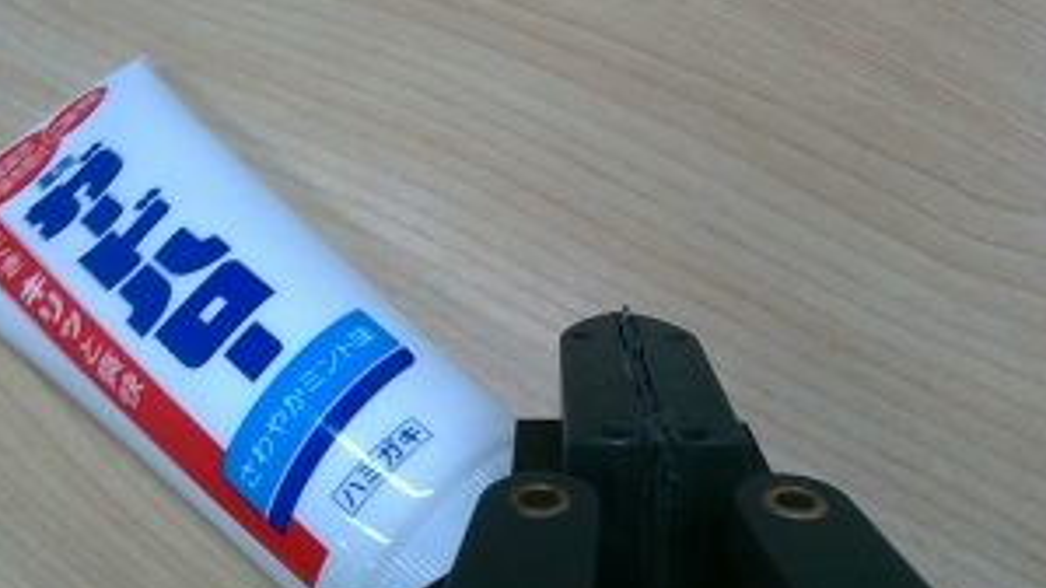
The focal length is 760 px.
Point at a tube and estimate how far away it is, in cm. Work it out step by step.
Location: (204, 320)
Opposite edges: (126, 443), (321, 242)
Apparent span = √((321 - 126)² + (443 - 242)²) = 280 px
True span ≈ 4.8 cm
Distance = focal length × true span / apparent span = 760 × 4.8 / 280 = 13.0 cm
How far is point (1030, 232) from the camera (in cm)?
16.1
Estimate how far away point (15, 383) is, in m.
0.14
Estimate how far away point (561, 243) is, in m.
0.16
